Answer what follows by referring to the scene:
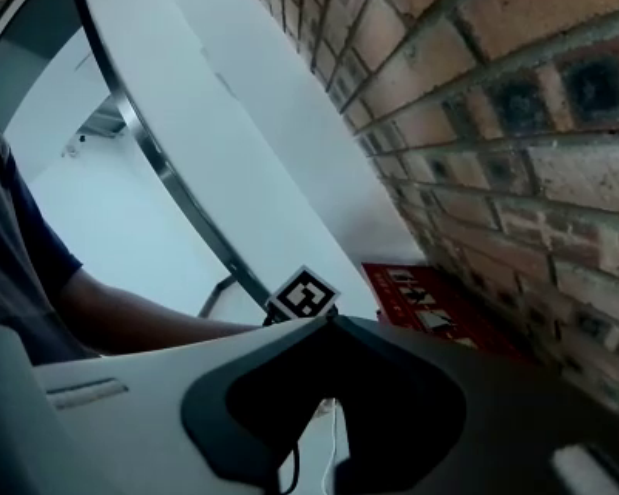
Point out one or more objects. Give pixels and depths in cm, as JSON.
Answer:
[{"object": "door", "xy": [186, 156], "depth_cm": 65.3}]

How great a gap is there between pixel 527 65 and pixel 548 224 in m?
0.14

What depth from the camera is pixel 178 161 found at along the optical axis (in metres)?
0.66

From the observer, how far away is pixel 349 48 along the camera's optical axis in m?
0.24

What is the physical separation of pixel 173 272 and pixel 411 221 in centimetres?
365.3

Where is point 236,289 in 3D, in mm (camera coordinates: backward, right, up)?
(-3983, -1237, -727)

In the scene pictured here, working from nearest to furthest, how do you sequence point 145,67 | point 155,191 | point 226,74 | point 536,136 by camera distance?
point 536,136 → point 226,74 → point 145,67 → point 155,191

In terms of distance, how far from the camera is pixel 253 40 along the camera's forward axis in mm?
412

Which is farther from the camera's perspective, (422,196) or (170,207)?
(170,207)

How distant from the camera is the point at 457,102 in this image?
155 mm

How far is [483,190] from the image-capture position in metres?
0.20

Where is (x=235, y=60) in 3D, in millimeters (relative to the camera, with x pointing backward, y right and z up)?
(-432, -190, 431)

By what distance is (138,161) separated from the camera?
3.43m

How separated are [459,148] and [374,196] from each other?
35.9 cm

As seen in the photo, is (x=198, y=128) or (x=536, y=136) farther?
(x=198, y=128)

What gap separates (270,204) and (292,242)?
143 millimetres

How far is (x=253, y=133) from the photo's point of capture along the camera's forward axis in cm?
62.0

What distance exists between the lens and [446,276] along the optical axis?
0.53m
